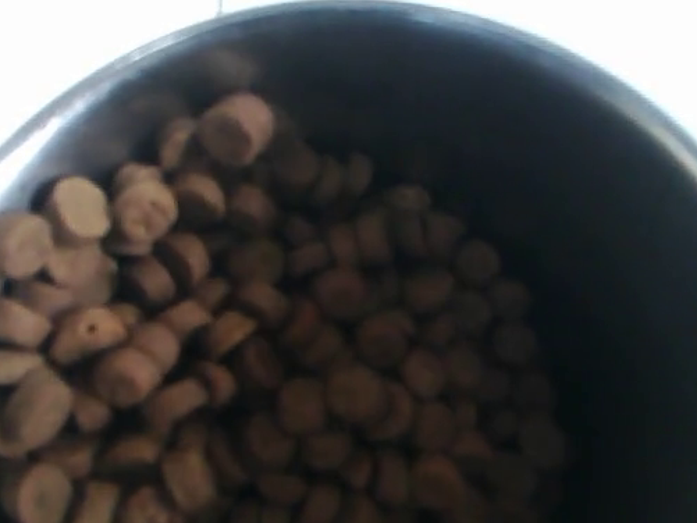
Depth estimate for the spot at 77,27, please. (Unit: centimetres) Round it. I'd say 36 cm.
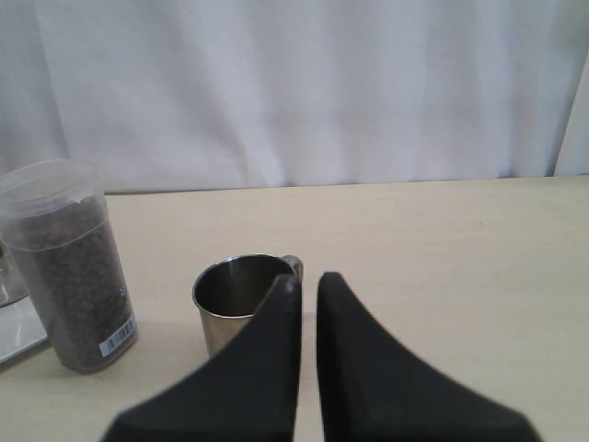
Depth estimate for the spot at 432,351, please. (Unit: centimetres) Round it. I'd say 38 cm.
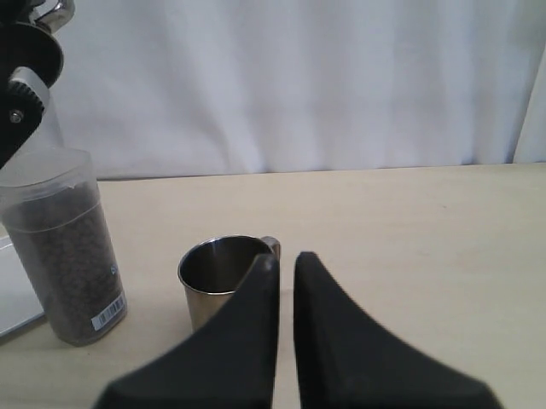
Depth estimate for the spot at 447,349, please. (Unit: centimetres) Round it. I'd say 35 cm.
